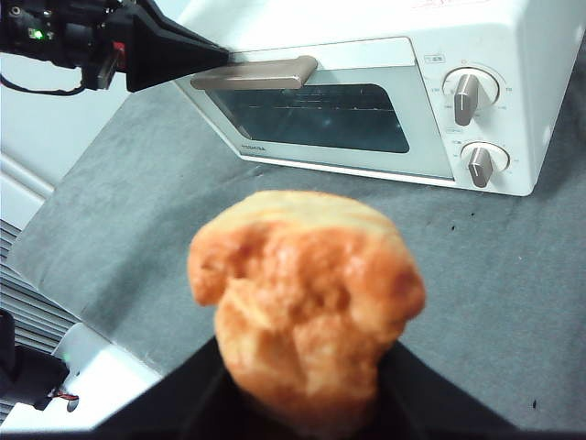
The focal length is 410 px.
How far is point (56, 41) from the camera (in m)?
0.32
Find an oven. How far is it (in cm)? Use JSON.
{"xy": [513, 54], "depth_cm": 24.4}
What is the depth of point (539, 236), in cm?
36.0
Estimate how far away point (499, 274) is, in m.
0.36
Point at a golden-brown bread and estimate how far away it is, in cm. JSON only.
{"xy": [308, 292], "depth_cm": 7.5}
